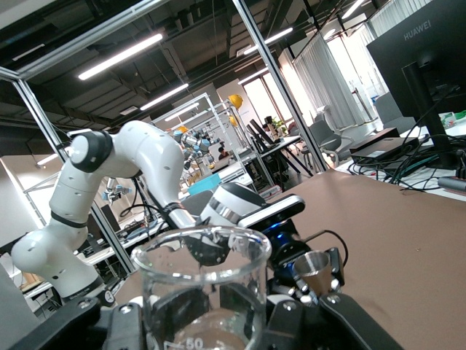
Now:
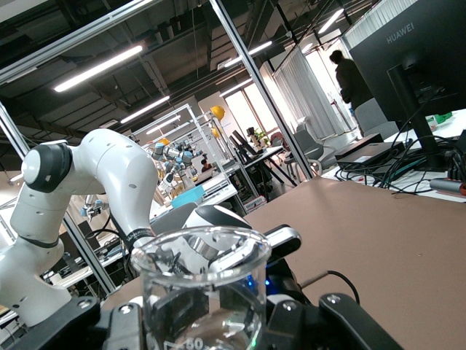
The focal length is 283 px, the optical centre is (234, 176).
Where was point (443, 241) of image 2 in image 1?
[442, 238]
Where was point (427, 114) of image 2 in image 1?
[441, 112]
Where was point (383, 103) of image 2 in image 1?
[398, 99]
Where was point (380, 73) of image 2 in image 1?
[396, 69]
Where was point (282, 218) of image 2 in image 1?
hidden
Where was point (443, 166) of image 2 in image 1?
[454, 164]
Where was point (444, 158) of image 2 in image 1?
[456, 156]
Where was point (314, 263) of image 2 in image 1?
hidden
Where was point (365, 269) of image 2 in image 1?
[366, 260]
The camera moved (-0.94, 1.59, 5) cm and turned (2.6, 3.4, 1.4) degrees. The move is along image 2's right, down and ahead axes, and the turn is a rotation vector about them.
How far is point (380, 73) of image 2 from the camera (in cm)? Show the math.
Match in image 1: (396, 69)
Lens distortion: small
With the camera's turn undone = (396, 69) rotated by (-2.6, -3.4, -1.4) degrees = (370, 83)
Parallax in x = 370 - 380 = -10 px
Pixels from centre = 370 - 234 = 136 px
Depth = (focal length * move right - pixels from centre * move ahead) / parallax = (283 * (-0.94) - 136 * 5) / (-10) = (-266.02 - 680) / (-10) = -946.02 / (-10) = 94.6 cm
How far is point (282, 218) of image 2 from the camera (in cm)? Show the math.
Match in image 1: hidden, so can't triangulate
Estimated depth ~ 112.2 cm
